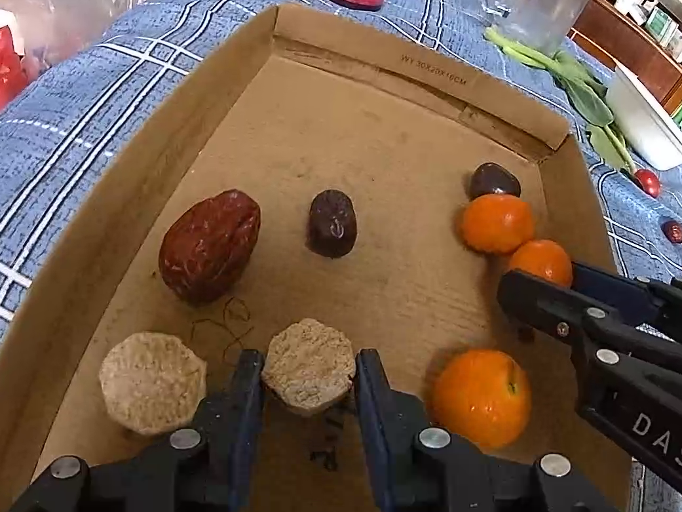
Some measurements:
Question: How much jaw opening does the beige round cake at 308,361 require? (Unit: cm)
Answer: About 2.7 cm.

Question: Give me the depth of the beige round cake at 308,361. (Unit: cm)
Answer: It's 11.2 cm away.

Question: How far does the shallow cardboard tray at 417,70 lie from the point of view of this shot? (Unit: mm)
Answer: 217 mm.

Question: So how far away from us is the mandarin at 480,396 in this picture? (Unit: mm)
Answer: Close to 112 mm.

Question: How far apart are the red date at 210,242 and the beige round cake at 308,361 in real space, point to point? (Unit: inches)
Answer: Close to 1.9 in.

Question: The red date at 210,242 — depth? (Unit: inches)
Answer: About 4.9 in.

